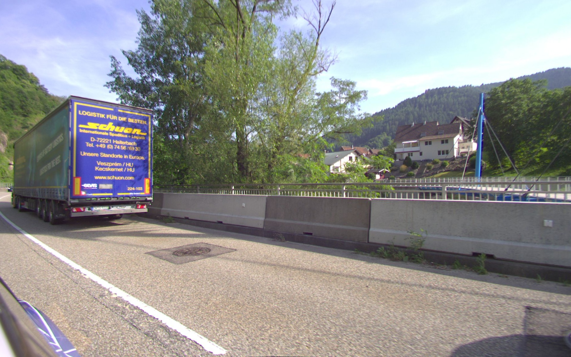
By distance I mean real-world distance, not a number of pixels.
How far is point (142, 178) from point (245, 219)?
3837 millimetres

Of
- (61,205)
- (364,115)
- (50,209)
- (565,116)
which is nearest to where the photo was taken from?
(61,205)

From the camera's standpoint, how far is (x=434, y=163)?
76656 millimetres

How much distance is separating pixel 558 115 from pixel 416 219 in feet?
208

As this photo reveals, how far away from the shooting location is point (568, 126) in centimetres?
4797

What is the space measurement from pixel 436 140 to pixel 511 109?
83.0 ft

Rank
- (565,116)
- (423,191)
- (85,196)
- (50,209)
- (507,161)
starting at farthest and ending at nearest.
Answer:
(507,161) → (565,116) → (50,209) → (85,196) → (423,191)

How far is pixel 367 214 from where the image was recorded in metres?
6.22

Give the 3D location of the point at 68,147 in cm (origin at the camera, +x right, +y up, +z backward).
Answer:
(-644, 88, -900)

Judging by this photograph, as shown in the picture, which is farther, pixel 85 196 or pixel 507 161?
pixel 507 161

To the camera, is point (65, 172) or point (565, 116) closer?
point (65, 172)

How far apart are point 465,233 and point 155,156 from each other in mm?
9021

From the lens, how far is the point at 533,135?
53.6m

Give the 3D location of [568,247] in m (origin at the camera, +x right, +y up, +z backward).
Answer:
(4.09, -0.97, -4.23)

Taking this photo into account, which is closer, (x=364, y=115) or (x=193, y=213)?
(x=193, y=213)

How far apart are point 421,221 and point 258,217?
4.26 meters

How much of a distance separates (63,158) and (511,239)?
455 inches

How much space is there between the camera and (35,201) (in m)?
12.9

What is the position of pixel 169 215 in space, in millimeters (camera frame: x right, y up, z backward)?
(-4348, -1448, -11517)

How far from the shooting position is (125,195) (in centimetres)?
915

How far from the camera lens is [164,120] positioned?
10.1 metres

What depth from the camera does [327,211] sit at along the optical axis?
687cm

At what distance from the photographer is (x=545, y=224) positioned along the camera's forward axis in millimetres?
4430
